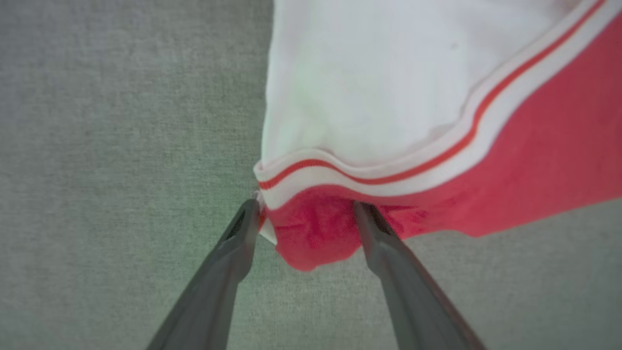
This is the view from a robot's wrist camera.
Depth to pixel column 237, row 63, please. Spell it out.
ninety-one millimetres
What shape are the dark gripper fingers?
They are long and narrow, tapering toward their tips.
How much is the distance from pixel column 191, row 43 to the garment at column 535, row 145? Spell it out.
one hundred forty-two millimetres
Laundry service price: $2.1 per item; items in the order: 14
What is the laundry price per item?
$2.1 per item
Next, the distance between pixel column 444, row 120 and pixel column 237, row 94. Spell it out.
eighty millimetres
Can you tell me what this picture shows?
Two dark gripper fingers are at the edge of a red and white piece of fabric lying on a grayish-green surface.
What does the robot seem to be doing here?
Handling or folding a cloth
